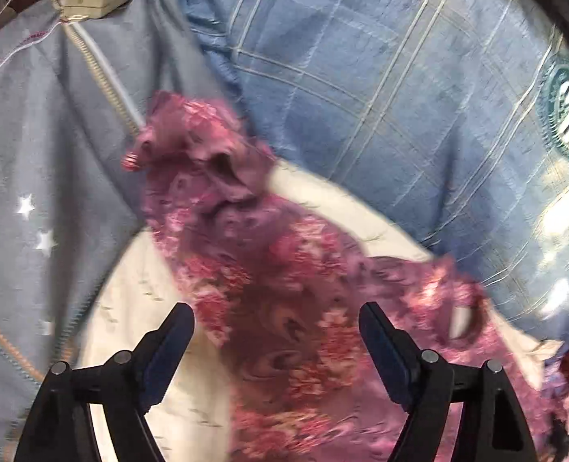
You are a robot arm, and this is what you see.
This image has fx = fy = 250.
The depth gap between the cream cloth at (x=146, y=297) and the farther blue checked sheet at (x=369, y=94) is 4.3cm.
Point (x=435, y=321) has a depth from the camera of 20.1cm.
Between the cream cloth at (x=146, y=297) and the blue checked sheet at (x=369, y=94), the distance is 25.9cm.
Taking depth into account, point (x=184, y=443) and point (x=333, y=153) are 29.7cm apart.
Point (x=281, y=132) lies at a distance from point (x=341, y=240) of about 13.7cm.
